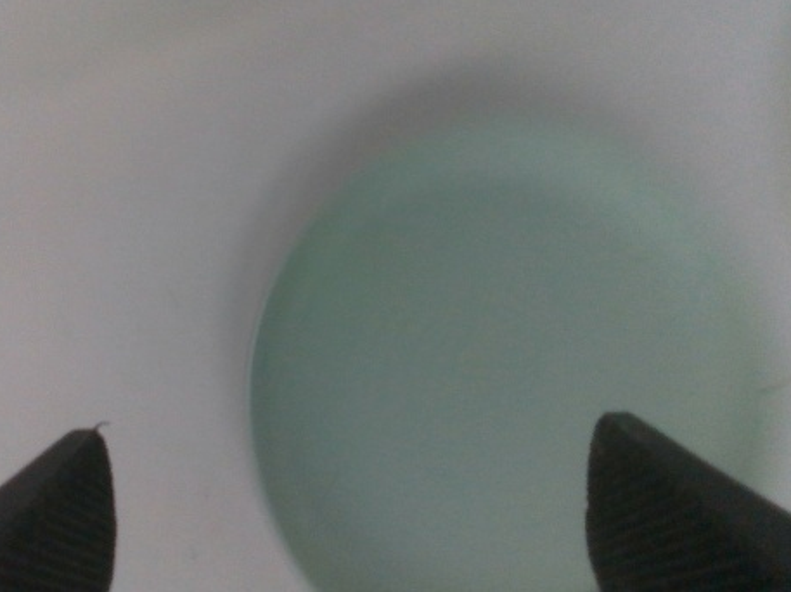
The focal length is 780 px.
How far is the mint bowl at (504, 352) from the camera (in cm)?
30.1
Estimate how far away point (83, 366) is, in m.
0.27
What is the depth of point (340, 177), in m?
0.29
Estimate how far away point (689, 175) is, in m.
0.31
